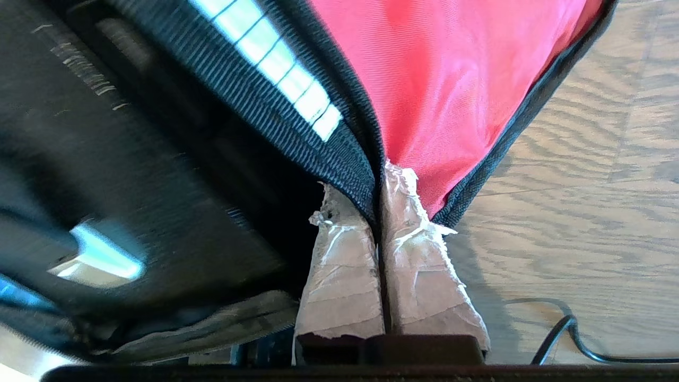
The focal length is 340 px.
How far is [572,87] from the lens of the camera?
21.3cm

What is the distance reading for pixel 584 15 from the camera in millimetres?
185

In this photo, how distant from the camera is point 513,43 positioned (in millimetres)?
177
